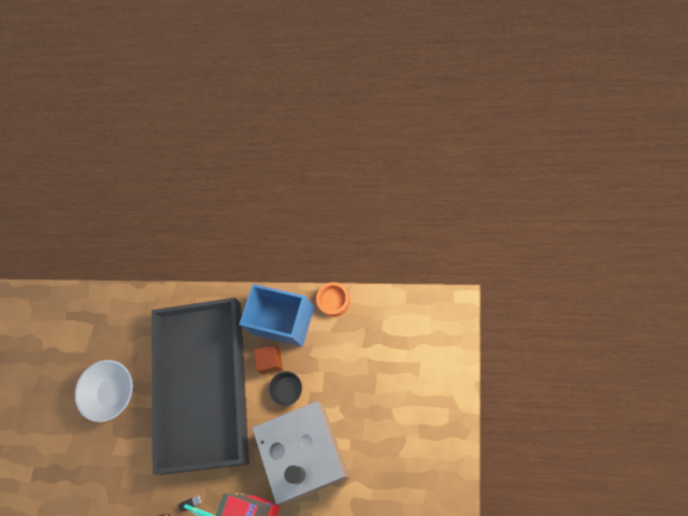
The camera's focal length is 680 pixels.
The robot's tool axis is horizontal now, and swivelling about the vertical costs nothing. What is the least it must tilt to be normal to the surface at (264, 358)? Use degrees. 90 degrees
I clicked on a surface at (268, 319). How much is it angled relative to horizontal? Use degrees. 0 degrees
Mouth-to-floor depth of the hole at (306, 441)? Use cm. 0.6 centimeters
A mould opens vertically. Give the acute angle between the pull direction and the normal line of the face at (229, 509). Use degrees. 0 degrees
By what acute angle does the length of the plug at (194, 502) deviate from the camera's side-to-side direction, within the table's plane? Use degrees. 21 degrees
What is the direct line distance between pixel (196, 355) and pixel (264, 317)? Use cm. 13.3 centimeters
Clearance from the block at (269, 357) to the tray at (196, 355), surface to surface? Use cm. 2.8 centimeters
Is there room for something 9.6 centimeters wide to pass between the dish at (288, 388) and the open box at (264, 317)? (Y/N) N
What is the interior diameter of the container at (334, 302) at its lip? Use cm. 4.5 centimeters
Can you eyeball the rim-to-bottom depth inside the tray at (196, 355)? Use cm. 2.7 centimeters
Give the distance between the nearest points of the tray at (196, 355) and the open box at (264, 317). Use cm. 1.7 centimeters
